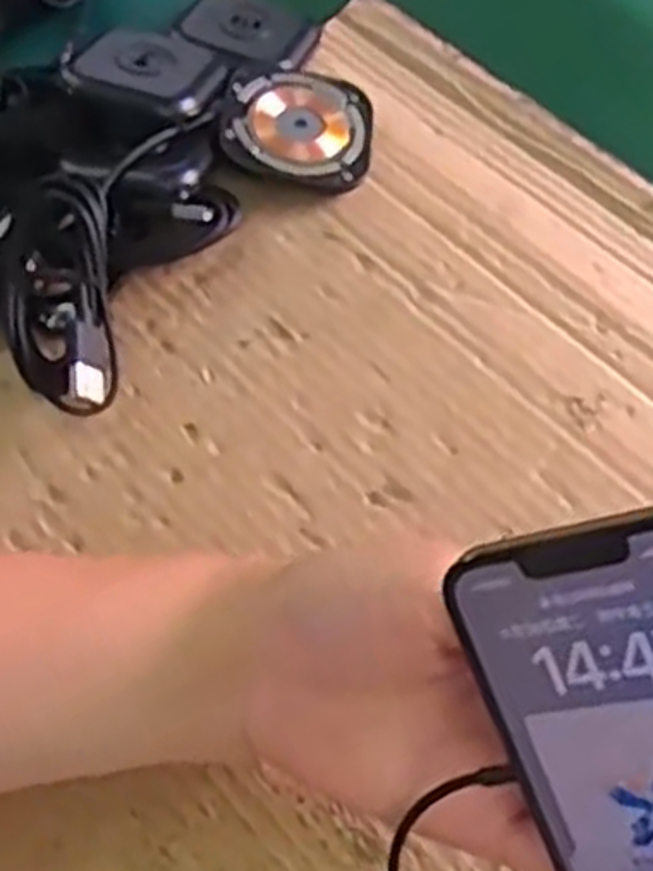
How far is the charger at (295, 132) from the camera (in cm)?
45.9
